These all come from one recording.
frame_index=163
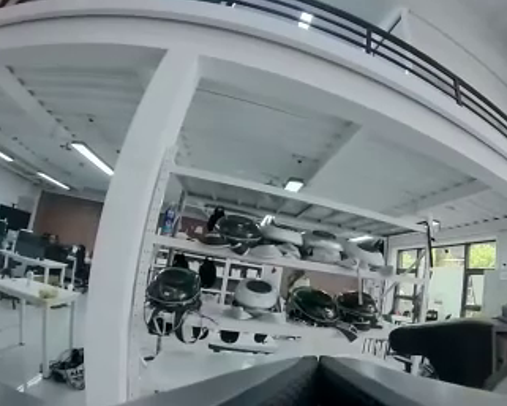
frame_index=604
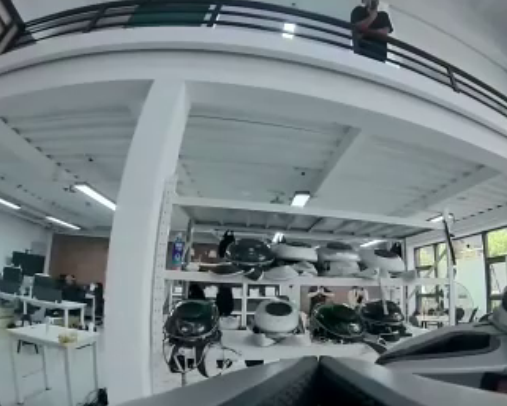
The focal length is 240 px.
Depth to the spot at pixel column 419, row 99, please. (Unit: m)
1.6 m.

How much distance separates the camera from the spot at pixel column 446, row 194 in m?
2.9 m.

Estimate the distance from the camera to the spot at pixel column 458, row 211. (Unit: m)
3.7 m.

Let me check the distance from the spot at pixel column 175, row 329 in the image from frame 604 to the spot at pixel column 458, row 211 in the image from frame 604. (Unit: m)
5.2 m.

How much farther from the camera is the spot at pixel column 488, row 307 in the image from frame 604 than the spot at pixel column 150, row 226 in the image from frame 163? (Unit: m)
1.7 m.

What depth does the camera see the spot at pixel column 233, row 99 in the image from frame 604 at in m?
1.7 m.

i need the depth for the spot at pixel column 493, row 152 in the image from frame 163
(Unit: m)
1.7 m.

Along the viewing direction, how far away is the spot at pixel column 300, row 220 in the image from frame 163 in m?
2.2 m.

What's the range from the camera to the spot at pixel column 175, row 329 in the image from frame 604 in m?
1.2 m.

